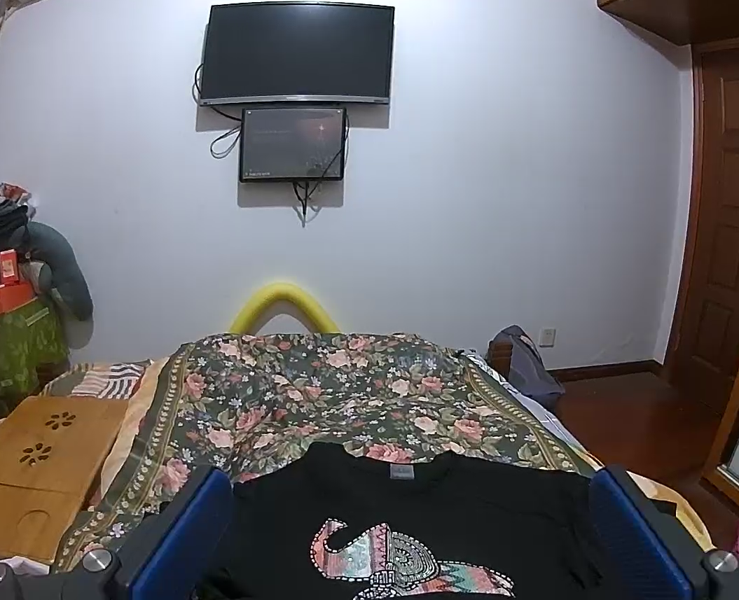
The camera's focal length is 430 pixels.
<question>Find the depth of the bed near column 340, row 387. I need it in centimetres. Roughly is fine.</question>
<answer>93</answer>
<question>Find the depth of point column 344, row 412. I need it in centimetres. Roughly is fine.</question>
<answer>69</answer>
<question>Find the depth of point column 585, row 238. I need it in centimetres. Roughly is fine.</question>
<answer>195</answer>
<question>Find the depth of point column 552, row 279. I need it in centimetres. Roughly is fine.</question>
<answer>196</answer>
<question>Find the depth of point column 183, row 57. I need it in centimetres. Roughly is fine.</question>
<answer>142</answer>
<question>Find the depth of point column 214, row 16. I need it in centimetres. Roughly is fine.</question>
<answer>134</answer>
